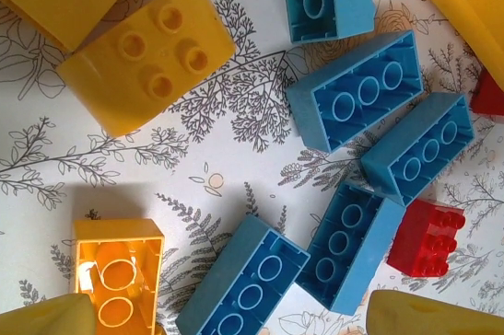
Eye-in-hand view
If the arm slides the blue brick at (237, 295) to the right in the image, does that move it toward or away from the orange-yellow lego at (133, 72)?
Away from
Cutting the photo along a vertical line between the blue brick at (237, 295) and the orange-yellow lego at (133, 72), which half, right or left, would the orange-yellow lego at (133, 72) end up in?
Left
